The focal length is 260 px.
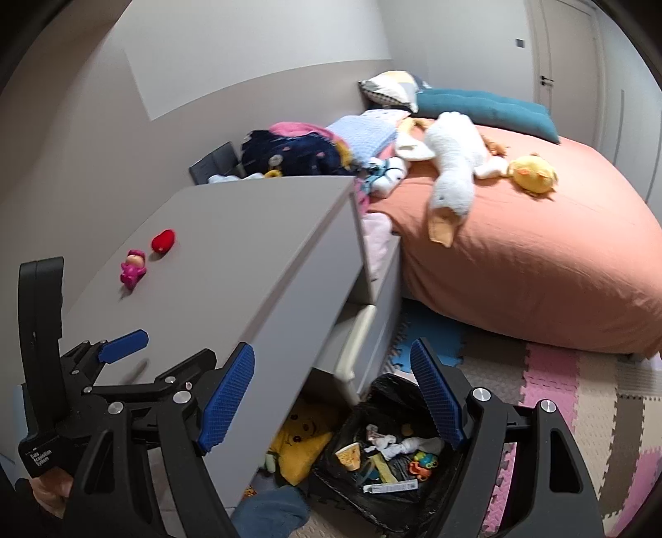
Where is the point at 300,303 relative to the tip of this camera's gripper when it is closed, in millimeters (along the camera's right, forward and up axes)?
(-40, 171, 7)

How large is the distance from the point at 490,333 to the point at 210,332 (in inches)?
39.26

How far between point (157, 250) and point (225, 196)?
167 millimetres

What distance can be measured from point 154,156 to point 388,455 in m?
1.080

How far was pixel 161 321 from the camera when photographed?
247mm

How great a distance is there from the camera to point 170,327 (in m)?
0.238

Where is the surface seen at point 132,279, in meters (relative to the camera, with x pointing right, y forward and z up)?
(-0.301, 0.294, 0.000)

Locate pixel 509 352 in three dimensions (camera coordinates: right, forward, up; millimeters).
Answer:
(703, 801, -293)

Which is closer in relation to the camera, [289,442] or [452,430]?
[452,430]

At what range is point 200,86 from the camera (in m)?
0.501

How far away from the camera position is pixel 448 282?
30.42 inches

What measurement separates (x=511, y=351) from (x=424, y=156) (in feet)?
2.763

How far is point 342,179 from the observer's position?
0.374 m

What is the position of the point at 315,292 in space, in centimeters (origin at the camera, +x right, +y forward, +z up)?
(-2.3, 33.0, -1.8)

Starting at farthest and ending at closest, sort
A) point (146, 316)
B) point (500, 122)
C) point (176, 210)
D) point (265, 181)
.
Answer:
point (500, 122), point (176, 210), point (265, 181), point (146, 316)

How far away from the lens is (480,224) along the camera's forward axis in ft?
2.162

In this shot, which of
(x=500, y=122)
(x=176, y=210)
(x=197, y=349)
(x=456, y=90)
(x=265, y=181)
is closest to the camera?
(x=197, y=349)

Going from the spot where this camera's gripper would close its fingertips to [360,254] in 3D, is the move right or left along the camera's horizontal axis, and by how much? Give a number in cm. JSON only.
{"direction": "right", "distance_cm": 5.0}

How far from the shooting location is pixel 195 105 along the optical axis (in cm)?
51.9

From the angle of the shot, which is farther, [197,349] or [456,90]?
[456,90]

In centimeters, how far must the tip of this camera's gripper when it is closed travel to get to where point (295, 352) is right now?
19.8

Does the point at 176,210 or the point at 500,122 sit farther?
the point at 500,122

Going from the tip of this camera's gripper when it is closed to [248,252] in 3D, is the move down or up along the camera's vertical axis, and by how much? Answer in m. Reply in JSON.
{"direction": "up", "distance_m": 0.069}

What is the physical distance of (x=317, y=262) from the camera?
31.9 centimetres

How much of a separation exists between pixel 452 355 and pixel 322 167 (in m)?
0.805

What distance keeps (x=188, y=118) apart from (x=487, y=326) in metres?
1.205

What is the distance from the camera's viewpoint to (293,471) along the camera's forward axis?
62.1 cm
